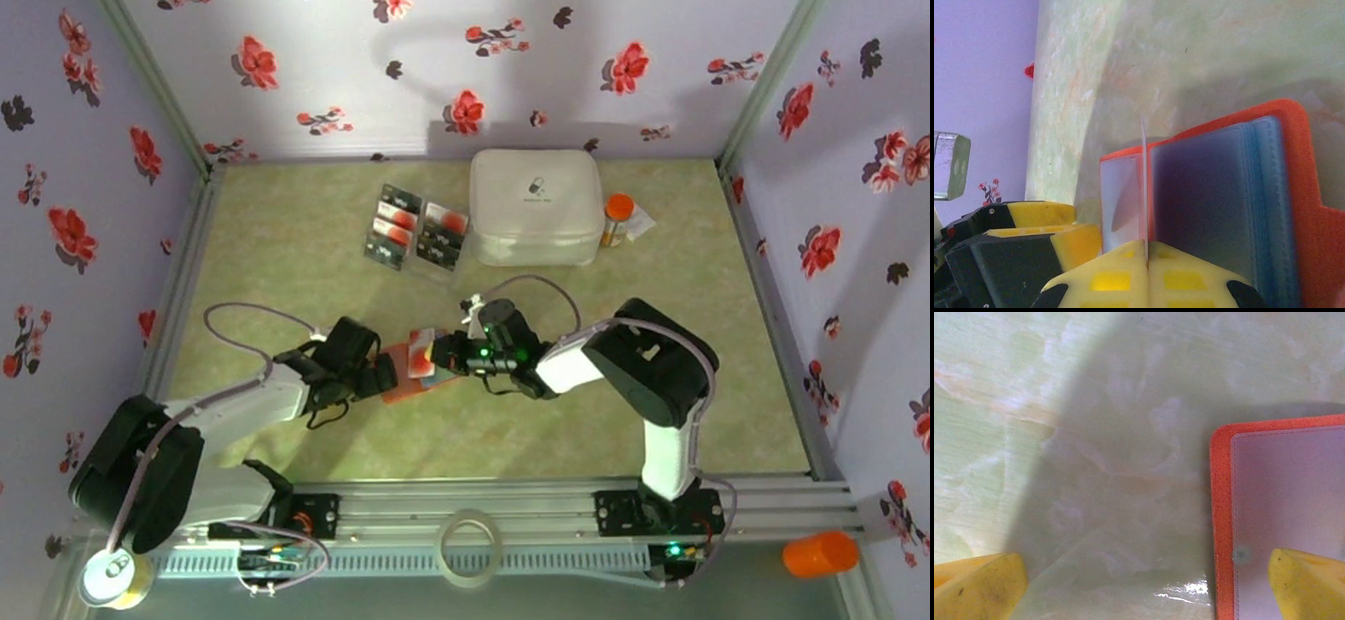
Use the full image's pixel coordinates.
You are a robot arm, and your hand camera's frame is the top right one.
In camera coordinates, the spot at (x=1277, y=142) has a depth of 7.4cm.
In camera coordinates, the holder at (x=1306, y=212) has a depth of 7.0cm.
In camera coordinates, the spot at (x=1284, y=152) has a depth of 7.5cm.
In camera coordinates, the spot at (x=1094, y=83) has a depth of 22.3cm.
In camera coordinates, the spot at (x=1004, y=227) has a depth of 23.3cm.
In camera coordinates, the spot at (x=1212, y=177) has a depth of 9.0cm.
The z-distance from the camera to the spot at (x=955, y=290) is 12.9cm.
